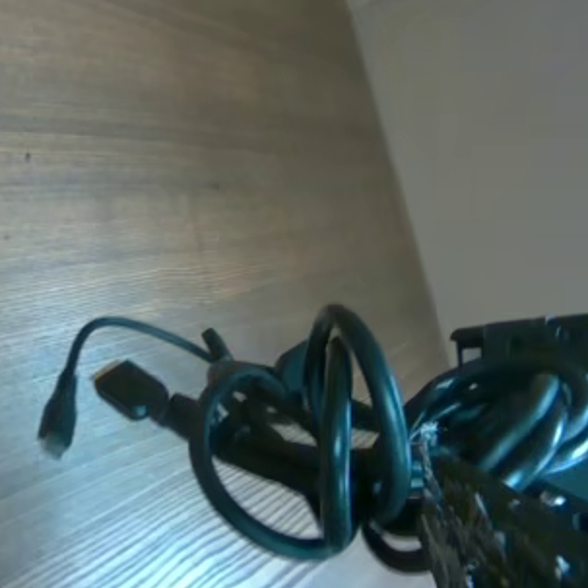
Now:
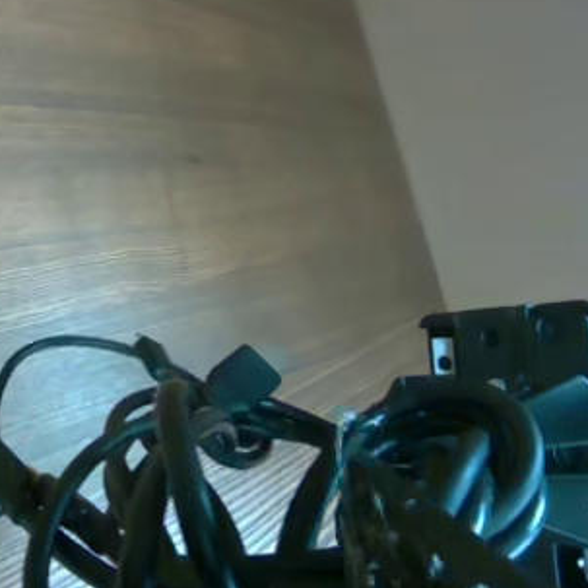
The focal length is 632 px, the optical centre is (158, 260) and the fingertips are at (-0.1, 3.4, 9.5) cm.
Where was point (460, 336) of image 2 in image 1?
[487, 345]
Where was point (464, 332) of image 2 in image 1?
[491, 342]
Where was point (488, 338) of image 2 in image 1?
[512, 345]
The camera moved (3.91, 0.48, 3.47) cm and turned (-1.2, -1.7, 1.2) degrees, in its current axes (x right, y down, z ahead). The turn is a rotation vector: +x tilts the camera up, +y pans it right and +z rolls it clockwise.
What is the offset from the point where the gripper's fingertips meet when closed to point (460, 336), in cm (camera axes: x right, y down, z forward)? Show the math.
Same point in image 1: (487, 345)
Lens distortion: small
With the camera's turn undone = (487, 345) rotated by (1.2, 1.7, -1.2) degrees = (512, 326)
Shift in x = 512 - 460 = 52 px
Pixels from centre = 512 - 158 = 354 px
Depth = (focal length * move right - pixels from centre * move ahead) / shift = (632 * 3.91 - 354 * 3.47) / 52 = (2471.12 - 1228.38) / 52 = 1242.74 / 52 = 23.9 cm
Right of the camera = (x - centre x) * depth / focal length = (460 - 158) * 23.9 / 632 = 11.4 cm
Down from the camera = (y - centre y) * depth / focal length = (336 - 260) * 23.9 / 632 = 2.9 cm
Offset = (right, down, depth) - fingertips = (11.4, 2.9, 23.9) - (-0.1, 3.4, 9.5) = (11.5, -0.5, 14.4) cm
Between the fingers? no
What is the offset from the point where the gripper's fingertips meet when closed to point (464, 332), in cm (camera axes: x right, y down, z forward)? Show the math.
Same point in image 1: (491, 342)
Lens distortion: small
With the camera's turn undone = (491, 342) rotated by (1.2, 1.7, -1.2) degrees = (516, 323)
Shift in x = 516 - 464 = 52 px
Pixels from centre = 516 - 158 = 358 px
Depth = (focal length * move right - pixels from centre * move ahead) / shift = (632 * 3.91 - 358 * 3.47) / 52 = (2471.12 - 1242.26) / 52 = 1228.86 / 52 = 23.6 cm
Right of the camera: about 11.6 cm
Down from the camera: about 2.8 cm
Offset = (right, down, depth) - fingertips = (11.6, 2.8, 23.6) - (-0.1, 3.4, 9.5) = (11.7, -0.6, 14.1) cm
Between the fingers? no
